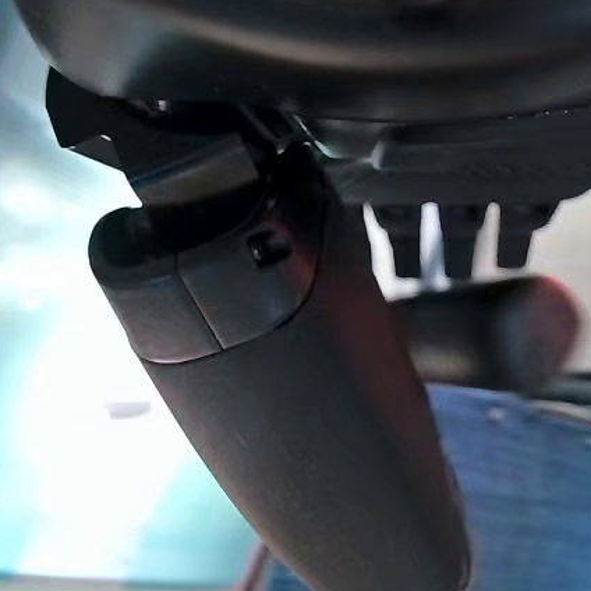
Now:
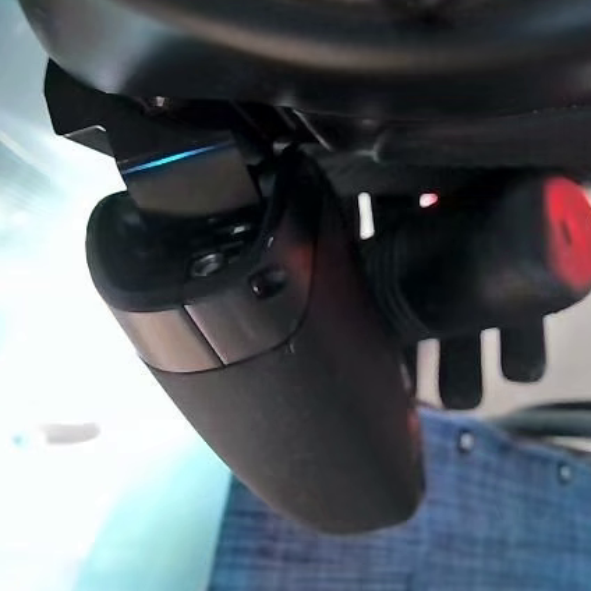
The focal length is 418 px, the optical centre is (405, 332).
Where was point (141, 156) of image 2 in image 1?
on the gripper
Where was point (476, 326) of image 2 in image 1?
on the gripper
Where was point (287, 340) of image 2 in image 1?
on the gripper
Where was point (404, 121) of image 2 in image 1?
on the gripper
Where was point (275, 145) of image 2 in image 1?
on the gripper
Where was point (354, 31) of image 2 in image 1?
on the gripper
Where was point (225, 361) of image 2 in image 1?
on the gripper
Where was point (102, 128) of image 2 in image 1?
on the gripper
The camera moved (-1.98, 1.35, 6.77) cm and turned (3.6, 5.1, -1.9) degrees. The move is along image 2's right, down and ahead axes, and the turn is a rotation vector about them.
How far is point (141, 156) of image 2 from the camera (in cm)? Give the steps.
Match in image 1: it moves with the camera, so can't triangulate
Depth by eye ≈ 5.4 cm
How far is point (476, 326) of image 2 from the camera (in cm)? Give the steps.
Match in image 1: it moves with the camera, so can't triangulate
Depth by eye ≈ 8.3 cm
